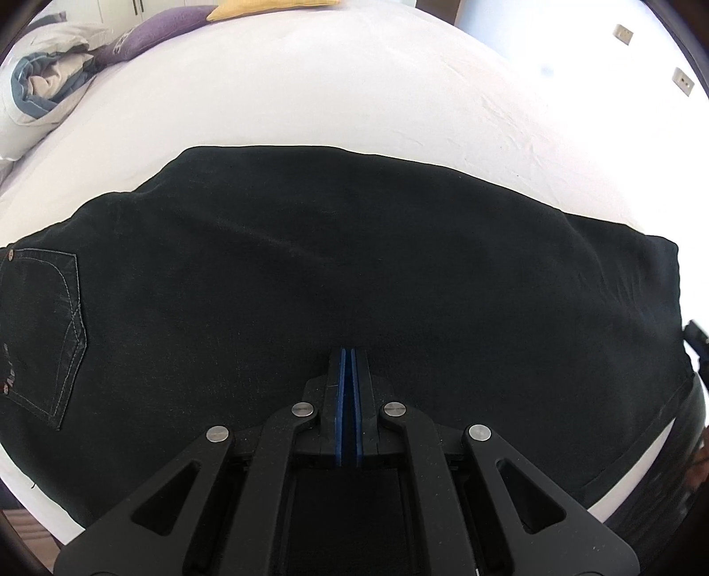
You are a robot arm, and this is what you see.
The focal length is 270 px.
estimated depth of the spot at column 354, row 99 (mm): 331
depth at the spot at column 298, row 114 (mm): 319
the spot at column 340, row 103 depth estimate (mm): 328
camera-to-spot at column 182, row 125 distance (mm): 326
